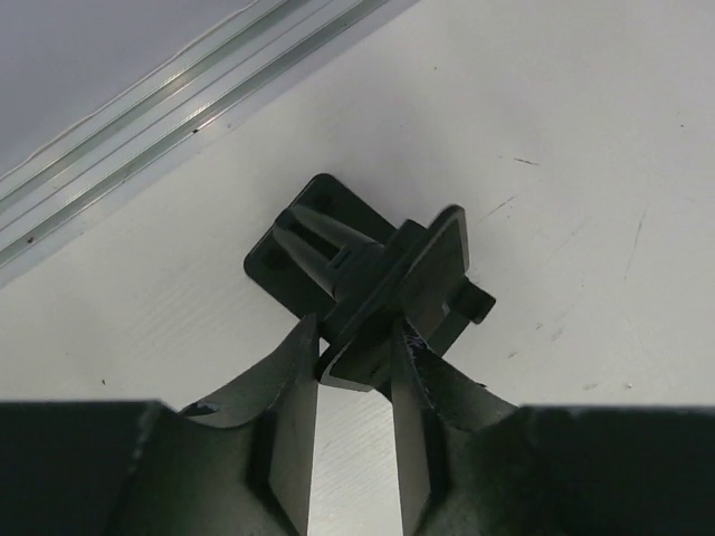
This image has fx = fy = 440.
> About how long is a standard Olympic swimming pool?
50 metres
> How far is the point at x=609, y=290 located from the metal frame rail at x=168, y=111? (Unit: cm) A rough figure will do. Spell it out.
twenty-eight centimetres
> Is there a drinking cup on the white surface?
No, there isn't one.
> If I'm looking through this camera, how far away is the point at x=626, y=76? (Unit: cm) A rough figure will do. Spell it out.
twenty-four centimetres
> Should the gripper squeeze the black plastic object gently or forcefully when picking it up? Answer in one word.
Gently
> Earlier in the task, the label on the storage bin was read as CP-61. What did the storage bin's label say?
The storage bin's label said CP-61.
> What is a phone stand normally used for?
Holding a phone upright
